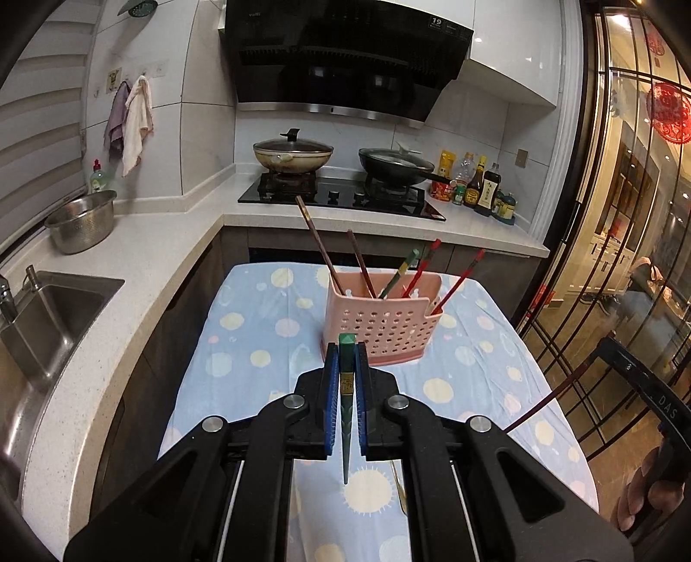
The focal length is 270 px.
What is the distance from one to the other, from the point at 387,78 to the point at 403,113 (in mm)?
206

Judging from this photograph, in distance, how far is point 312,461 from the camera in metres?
0.281

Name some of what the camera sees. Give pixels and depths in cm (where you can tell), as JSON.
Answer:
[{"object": "lid", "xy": [293, 145], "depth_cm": 88.2}, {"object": "black wok", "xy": [395, 166], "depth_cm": 91.8}, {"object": "blue dotted cloth", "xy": [258, 328], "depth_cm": 46.0}, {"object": "sink", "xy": [47, 311]}, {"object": "green chopstick", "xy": [345, 415]}, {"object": "stove", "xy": [340, 197], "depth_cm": 98.2}]

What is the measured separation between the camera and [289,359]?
416 millimetres

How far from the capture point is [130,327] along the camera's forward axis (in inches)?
12.74

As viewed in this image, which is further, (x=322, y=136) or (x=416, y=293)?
(x=322, y=136)

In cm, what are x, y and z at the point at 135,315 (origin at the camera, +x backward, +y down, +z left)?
(-34.7, 6.0, 36.0)

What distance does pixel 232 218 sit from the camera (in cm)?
75.1

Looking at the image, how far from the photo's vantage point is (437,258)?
92.4 centimetres

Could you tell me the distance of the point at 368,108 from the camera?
3.405 ft

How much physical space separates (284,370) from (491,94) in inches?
63.88

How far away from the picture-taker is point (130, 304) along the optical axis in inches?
14.28

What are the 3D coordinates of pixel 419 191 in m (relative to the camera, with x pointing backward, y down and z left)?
(-1.015, -0.365, -0.300)

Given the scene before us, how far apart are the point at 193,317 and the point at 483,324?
718mm

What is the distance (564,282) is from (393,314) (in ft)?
8.572

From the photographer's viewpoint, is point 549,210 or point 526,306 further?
point 526,306

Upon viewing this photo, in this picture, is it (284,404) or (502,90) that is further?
(502,90)

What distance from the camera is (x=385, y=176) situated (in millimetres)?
978
